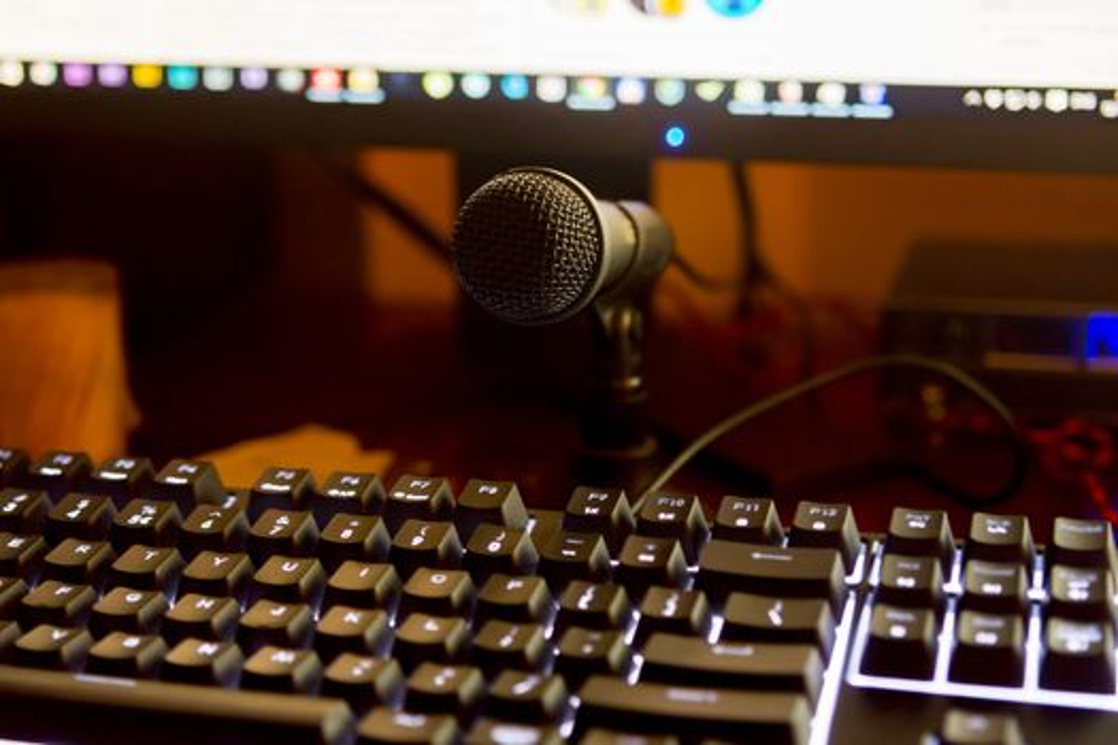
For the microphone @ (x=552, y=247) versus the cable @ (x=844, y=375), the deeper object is the cable.
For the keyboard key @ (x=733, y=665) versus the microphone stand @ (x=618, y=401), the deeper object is the microphone stand.
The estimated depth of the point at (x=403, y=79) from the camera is 75.4 cm.
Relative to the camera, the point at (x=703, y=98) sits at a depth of 73.3 cm.
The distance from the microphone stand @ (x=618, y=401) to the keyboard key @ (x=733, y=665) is 17.7 cm.
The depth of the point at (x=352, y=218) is 101.8 cm.
